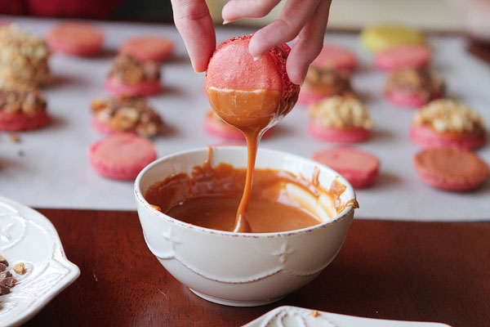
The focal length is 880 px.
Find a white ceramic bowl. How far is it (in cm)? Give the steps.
Location: (241, 251)
Endpoints: (140, 220), (339, 249)
Size in pixels = sqrt((339 - 140)**2 + (249 - 220)**2) = 201 px
Physical size ~ 9.0 cm
Depth = focal length * physical size / size in pixels = 880 * 9.0 / 201 = 39.4 cm
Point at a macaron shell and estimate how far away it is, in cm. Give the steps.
Location: (250, 69)
Endpoints: (209, 61), (299, 86)
Size in pixels = sqrt((299 - 209)**2 + (86 - 61)**2) = 93 px
Physical size ~ 4.3 cm
Depth = focal length * physical size / size in pixels = 880 * 4.3 / 93 = 40.7 cm
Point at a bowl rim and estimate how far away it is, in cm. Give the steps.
Location: (238, 234)
Endpoints: (134, 188), (354, 198)
Size in pixels = sqrt((354 - 134)**2 + (198 - 188)**2) = 220 px
Physical size ~ 10.0 cm
Depth = focal length * physical size / size in pixels = 880 * 10.0 / 220 = 40.0 cm
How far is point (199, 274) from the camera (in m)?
0.394
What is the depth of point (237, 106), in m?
0.409
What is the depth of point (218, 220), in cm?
44.9
